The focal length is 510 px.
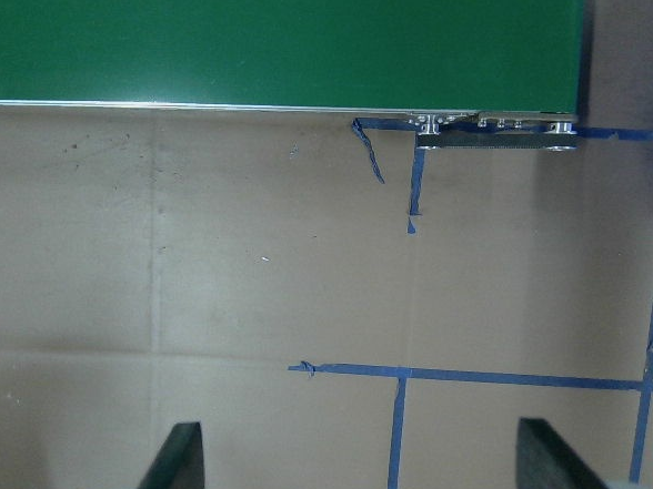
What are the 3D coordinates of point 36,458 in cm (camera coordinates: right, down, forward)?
(-30.5, 22.5, 53.5)

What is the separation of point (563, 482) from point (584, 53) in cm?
45.8

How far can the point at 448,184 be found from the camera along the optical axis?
1.601 ft

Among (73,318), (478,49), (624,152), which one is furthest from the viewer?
(73,318)

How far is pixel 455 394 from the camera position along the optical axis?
512 mm

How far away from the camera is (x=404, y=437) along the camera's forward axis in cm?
51.9

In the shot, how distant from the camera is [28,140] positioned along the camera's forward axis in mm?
494

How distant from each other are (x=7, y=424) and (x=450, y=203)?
507mm

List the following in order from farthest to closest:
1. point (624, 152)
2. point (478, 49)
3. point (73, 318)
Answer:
point (73, 318), point (624, 152), point (478, 49)

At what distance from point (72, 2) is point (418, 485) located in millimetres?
545

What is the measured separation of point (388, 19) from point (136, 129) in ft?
0.84

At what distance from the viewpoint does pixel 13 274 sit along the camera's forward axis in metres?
0.51

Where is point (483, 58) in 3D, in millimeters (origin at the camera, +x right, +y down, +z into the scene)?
(124, -148, 406)

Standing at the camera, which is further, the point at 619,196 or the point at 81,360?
the point at 81,360

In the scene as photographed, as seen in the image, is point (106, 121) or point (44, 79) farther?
point (106, 121)

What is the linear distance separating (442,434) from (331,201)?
259 mm

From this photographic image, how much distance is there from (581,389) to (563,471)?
446mm

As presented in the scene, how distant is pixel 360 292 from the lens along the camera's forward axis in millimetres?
503

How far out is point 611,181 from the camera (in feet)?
1.58

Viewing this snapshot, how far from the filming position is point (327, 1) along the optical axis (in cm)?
40.6

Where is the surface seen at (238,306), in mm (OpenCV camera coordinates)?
(-88, 62, 509)

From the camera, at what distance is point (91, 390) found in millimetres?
524
